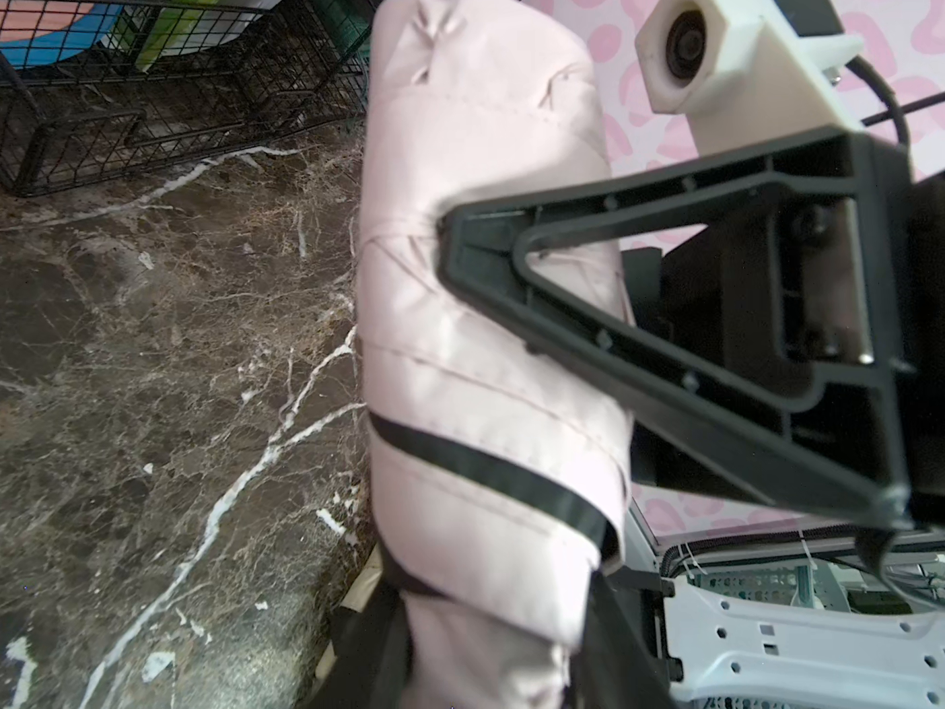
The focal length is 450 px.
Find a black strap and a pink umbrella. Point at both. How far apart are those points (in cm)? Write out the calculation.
Black strap: at (491, 475), depth ≈ 7.3 cm
Pink umbrella: at (478, 349), depth ≈ 7.8 cm
Difference across the image ≈ 1.9 cm
Depth difference = 7.8 - 7.3 = 0.5 cm
Total distance = sqrt(difference across the image^2 + depth difference^2) = sqrt(1.9^2 + 0.5^2) = 2.0 cm
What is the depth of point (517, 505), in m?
0.072
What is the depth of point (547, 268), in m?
0.087
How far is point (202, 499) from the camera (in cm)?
26.4
